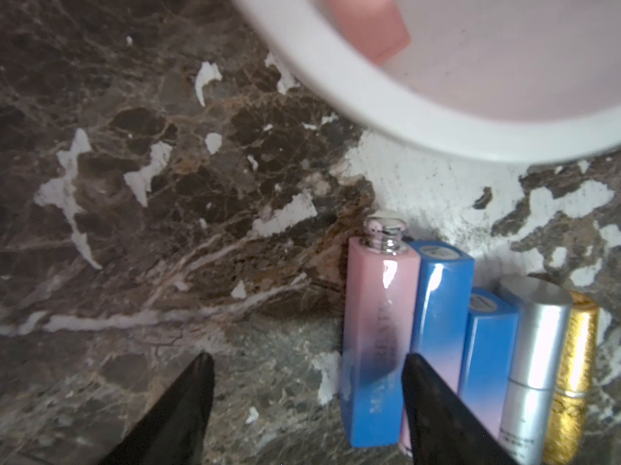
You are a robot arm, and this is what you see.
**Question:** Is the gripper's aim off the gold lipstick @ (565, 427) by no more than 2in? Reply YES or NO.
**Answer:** NO

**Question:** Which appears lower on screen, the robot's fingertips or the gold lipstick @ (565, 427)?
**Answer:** the gold lipstick @ (565, 427)

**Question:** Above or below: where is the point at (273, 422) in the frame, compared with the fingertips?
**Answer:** below

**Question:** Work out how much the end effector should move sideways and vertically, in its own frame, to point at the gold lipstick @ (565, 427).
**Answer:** 4.2in to the right, then 1.8in down

